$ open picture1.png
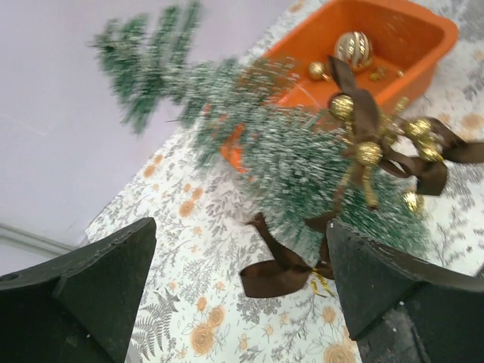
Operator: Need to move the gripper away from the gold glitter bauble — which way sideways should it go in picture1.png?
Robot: left
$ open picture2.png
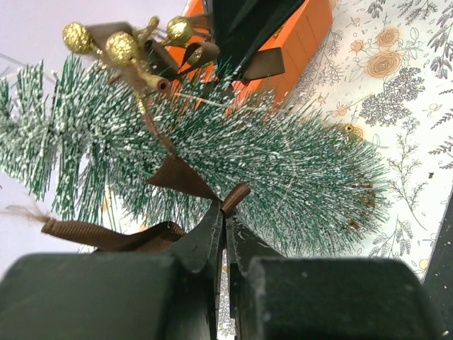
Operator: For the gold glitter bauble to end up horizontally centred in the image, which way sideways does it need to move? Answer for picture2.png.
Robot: right
